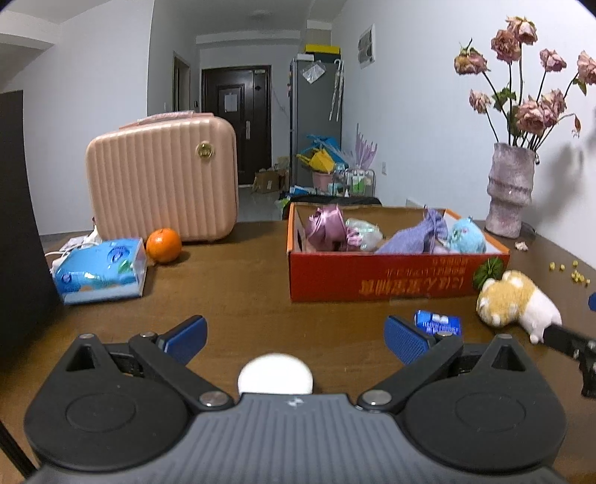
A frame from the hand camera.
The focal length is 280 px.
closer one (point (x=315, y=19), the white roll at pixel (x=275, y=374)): the white roll at pixel (x=275, y=374)
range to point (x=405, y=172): 1.58 m
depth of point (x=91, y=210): 2.42 m
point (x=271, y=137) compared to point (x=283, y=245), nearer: point (x=283, y=245)
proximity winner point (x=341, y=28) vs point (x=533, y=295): point (x=533, y=295)
